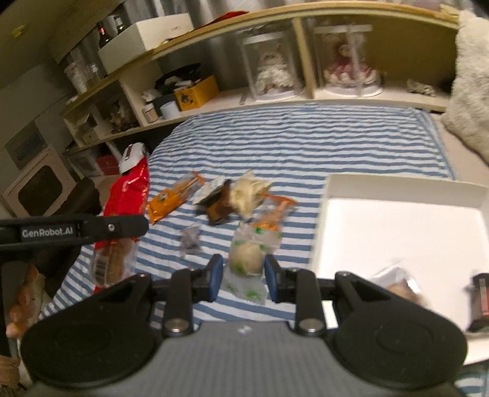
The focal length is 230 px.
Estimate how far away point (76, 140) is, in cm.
113.3
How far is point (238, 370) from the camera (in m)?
0.041
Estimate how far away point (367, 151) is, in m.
0.405
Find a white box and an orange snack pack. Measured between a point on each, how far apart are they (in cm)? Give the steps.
White box: pixel (143, 36), depth ≈ 53.2 cm
Orange snack pack: pixel (168, 200), depth ≈ 43.0 cm
Gap in the image plane ≈ 57.8 cm
Depth gap = 53.2 - 43.0 = 10.2 cm
Straight-line distance = sqrt(gap in the image plane^2 + depth gap^2) = sqrt(57.8^2 + 10.2^2) = 58.7 cm
